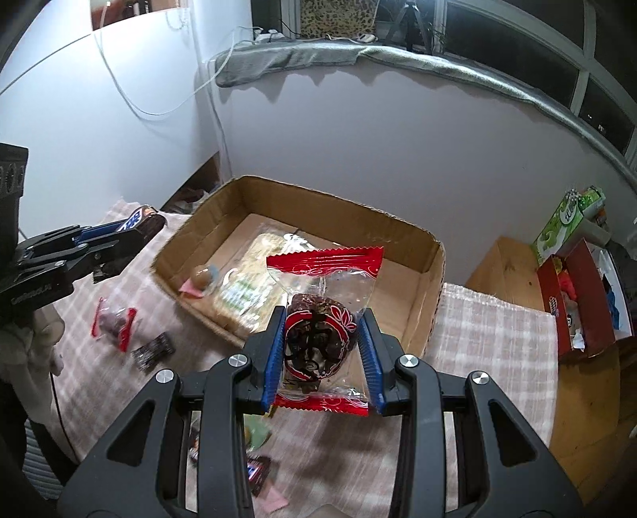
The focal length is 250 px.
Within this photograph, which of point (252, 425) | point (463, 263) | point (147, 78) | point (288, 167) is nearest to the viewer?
point (252, 425)

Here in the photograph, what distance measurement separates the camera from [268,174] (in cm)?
75.8

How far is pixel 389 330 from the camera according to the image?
0.226m

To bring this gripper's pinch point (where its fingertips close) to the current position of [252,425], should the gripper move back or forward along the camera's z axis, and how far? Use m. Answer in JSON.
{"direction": "forward", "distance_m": 0.045}

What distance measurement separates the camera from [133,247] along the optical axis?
0.443 ft

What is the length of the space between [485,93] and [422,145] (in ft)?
0.722

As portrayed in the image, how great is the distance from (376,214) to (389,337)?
173mm

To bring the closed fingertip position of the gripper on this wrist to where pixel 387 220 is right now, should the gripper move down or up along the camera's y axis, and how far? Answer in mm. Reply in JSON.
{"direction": "up", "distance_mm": 69}

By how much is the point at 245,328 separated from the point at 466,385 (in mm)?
179

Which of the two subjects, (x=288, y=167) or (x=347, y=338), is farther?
(x=288, y=167)

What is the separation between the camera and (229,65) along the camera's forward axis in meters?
0.487

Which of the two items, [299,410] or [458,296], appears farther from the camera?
[458,296]

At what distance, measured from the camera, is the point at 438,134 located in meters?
0.492

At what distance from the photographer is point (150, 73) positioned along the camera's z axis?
36.2 cm

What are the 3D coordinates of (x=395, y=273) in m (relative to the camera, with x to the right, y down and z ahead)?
(0.085, 0.024, 0.264)

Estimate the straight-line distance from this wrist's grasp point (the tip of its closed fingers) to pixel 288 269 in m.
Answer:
0.036

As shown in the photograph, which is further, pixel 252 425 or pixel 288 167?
pixel 288 167

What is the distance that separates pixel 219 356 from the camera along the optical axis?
0.216 m

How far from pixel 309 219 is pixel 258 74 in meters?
0.484

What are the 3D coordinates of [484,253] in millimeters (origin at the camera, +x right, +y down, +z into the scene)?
(566, 5, 705)

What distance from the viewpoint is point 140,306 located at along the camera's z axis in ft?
0.808

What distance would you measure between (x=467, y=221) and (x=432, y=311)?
60.5cm

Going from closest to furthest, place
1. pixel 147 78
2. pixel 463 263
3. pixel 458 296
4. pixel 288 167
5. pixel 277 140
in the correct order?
pixel 458 296 → pixel 147 78 → pixel 277 140 → pixel 288 167 → pixel 463 263

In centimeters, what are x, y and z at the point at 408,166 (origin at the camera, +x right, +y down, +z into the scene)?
(23.4, -22.4, 58.9)

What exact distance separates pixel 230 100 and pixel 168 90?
193 millimetres

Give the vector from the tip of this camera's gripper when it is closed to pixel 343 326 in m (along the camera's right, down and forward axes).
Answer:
(0.009, -0.005, -0.027)

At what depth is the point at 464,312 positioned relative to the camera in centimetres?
23.6
